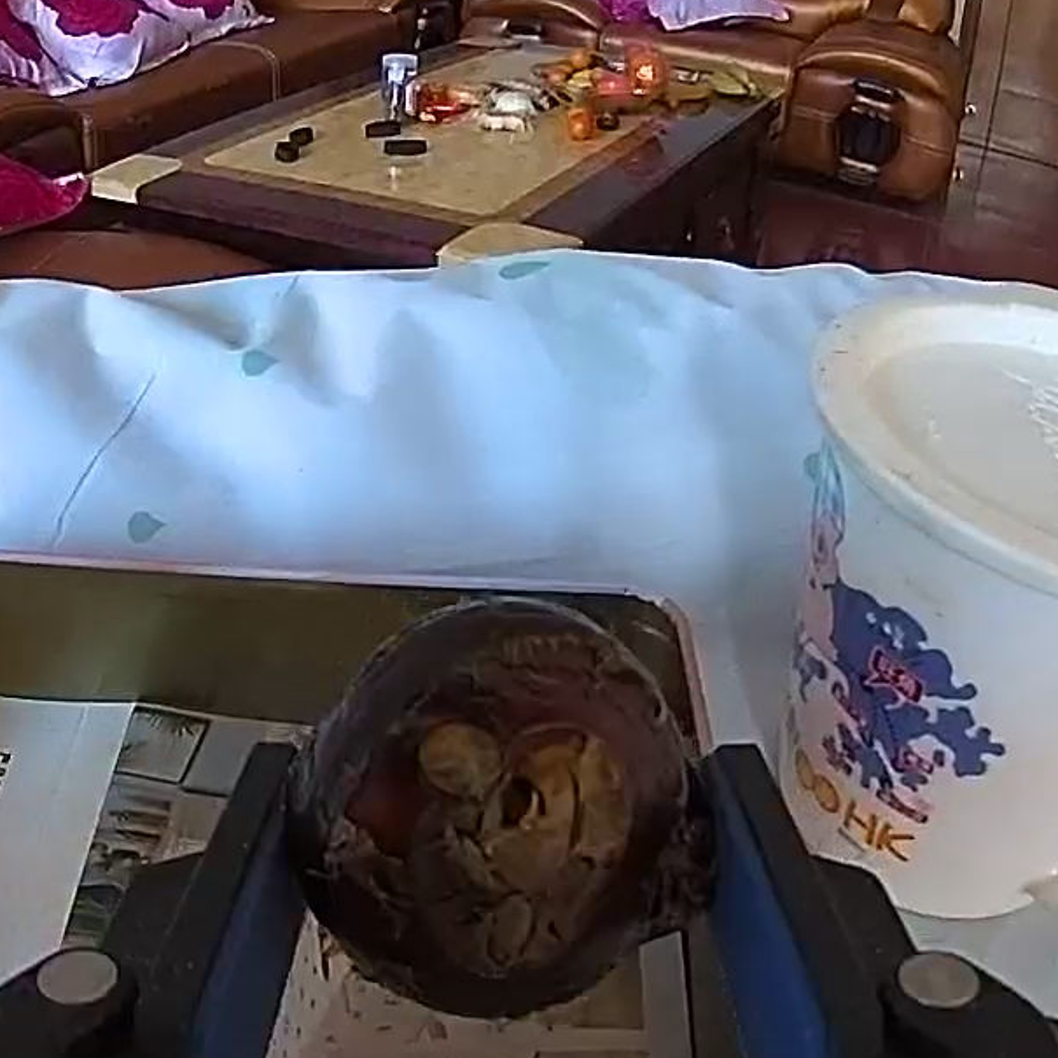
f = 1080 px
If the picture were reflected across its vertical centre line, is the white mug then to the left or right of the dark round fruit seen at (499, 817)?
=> left
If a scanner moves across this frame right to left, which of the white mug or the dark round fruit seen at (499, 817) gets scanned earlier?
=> the white mug
